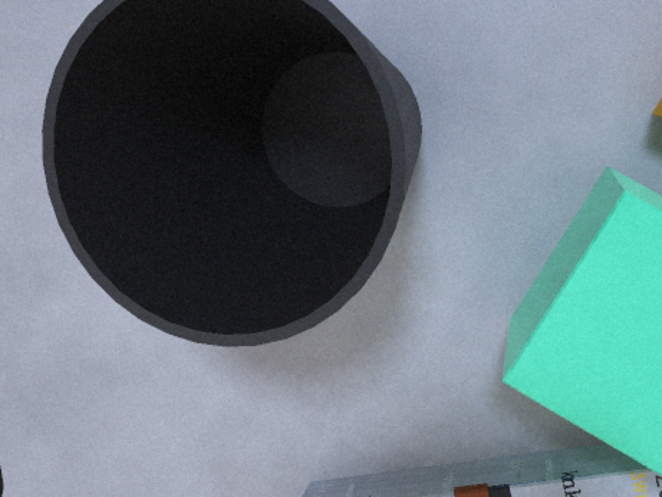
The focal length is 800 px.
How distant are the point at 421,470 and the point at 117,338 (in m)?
0.132

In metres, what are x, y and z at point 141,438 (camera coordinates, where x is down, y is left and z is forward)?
(0.078, 0.078, 0.334)

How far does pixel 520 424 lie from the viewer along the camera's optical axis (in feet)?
0.958

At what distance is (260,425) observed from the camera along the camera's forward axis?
31.9 cm

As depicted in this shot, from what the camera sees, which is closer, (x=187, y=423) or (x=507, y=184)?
(x=507, y=184)

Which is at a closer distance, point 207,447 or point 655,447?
point 655,447

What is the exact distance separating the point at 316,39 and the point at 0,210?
0.517ft

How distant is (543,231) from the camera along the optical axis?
27.6cm

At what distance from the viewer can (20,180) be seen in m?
0.324

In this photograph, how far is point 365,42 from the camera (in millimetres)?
166

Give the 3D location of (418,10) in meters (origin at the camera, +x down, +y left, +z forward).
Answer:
(-0.080, -0.030, 0.272)

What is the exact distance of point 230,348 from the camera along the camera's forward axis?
31.5 cm

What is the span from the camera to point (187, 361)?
321 millimetres

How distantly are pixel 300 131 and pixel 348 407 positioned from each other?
0.106 metres

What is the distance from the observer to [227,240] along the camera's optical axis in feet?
0.782

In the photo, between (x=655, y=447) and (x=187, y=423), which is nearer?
(x=655, y=447)

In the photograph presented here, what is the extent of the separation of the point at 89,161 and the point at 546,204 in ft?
0.499
